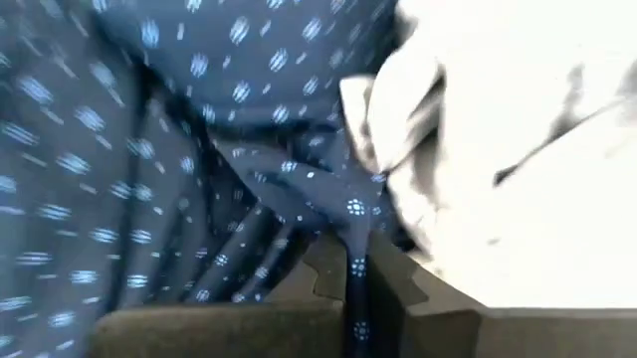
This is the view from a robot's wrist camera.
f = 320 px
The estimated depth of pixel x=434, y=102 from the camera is 12.1cm.
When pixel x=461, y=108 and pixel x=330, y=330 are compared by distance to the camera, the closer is pixel x=330, y=330.
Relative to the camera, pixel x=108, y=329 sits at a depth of 3.5cm.
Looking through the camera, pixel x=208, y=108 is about 12.0cm away.
